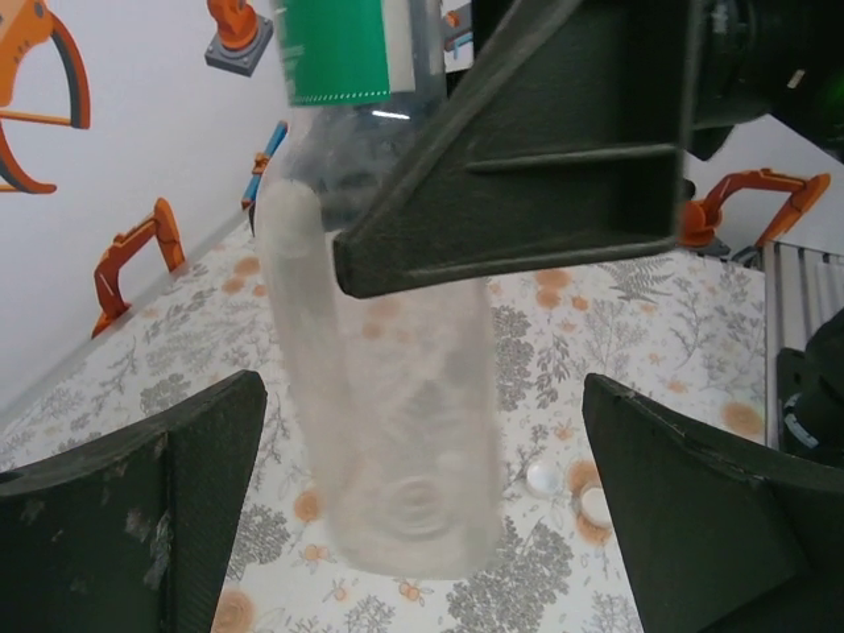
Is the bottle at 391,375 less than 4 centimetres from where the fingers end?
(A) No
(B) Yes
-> (B)
